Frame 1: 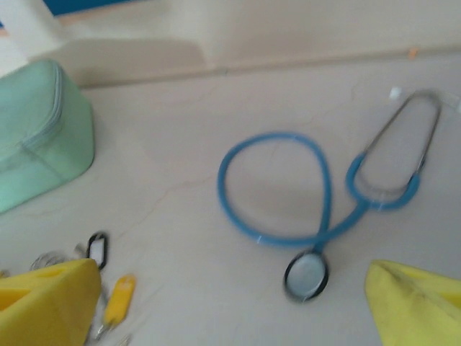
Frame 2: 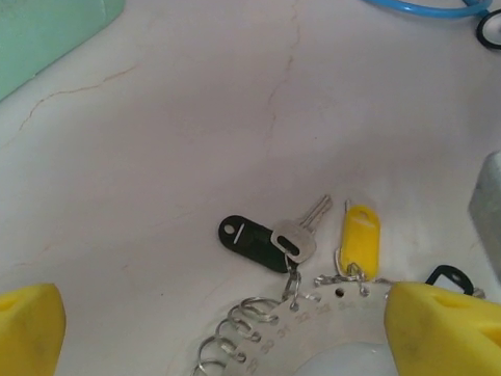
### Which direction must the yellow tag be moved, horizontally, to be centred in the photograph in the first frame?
right

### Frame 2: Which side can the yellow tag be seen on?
right

